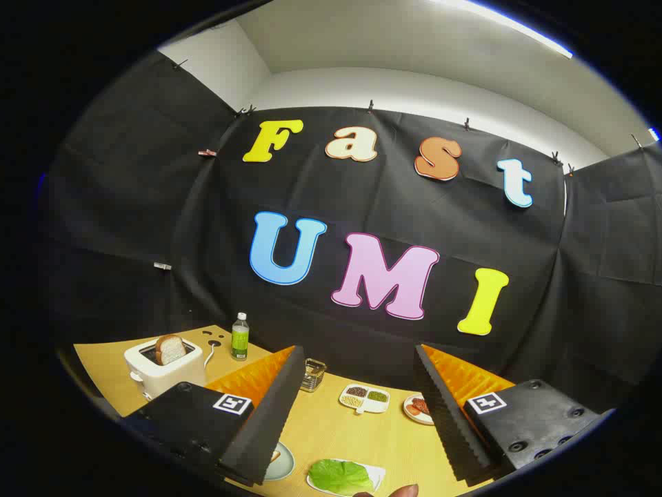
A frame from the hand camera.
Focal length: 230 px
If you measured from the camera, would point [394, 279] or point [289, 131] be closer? Point [394, 279].
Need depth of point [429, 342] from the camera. Approx. 726mm.
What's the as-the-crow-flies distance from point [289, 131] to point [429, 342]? Approx. 1298mm.
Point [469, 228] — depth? Approx. 748mm.
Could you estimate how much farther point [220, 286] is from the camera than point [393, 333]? Approx. 237mm.
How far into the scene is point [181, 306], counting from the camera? Approx. 1036mm.
